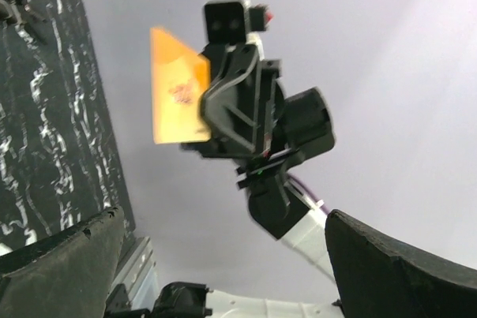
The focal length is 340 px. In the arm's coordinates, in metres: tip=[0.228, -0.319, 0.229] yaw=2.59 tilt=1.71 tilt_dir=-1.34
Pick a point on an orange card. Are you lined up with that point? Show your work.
Orange card: at (176, 89)
Spot straight below the gripper: left of the picture
Gap right in the picture ≈ -0.064 m (as if seen from straight overhead; perspective puts the point's pixel right of the landing spot)
Gap up in the picture ≈ 0.039 m
Picture right, in the arm's axes = (cos(yaw), sin(yaw)) = (cos(2.59), sin(2.59)) = (-0.852, 0.524)
Picture up, in the arm's axes = (-sin(yaw), cos(yaw)) = (-0.524, -0.852)
Move = gap right · picture right + gap up · picture up = -0.064 · (-0.852, 0.524) + 0.039 · (-0.524, -0.852) = (0.034, -0.067) m
Goal = tip + move = (0.228, -0.319) + (0.034, -0.067) = (0.262, -0.386) m
Length of the move = √(0.034² + (-0.067)²) = 0.075 m
Lined up (within 0.02 m)? 0.075 ≥ 0.02, so no
